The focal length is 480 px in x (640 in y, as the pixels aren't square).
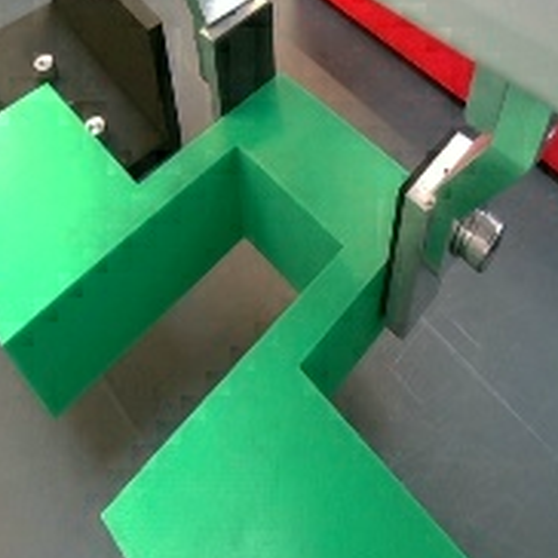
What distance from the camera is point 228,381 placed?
0.112 m

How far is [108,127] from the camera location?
237 mm

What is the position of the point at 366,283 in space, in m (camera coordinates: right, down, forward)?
(0.023, 0.001, 0.124)

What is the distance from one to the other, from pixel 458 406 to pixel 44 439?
0.492ft

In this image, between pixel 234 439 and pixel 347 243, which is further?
pixel 347 243

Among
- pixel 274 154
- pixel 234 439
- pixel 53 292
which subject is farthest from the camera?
pixel 274 154

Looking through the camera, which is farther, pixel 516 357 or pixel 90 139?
pixel 516 357

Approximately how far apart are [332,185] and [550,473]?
0.353ft

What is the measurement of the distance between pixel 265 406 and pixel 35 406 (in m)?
0.110

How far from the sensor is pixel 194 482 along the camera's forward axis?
99 millimetres

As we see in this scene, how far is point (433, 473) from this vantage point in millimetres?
161

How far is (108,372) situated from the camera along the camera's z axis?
0.182m

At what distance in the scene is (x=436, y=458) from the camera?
0.536 ft

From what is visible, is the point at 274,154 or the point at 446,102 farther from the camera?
the point at 446,102

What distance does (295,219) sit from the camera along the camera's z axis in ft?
0.477

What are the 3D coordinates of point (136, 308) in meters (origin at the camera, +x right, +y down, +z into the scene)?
(-0.044, 0.007, 0.150)

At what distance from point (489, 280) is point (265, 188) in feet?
0.350

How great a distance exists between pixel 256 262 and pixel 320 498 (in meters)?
0.115

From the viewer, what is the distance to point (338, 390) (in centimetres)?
17.7

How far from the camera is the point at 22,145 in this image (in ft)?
0.500

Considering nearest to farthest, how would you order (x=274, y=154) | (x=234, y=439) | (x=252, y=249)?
1. (x=234, y=439)
2. (x=274, y=154)
3. (x=252, y=249)

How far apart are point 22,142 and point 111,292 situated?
49 millimetres

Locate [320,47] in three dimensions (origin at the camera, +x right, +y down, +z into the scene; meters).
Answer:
(0.024, -0.098, 0.276)
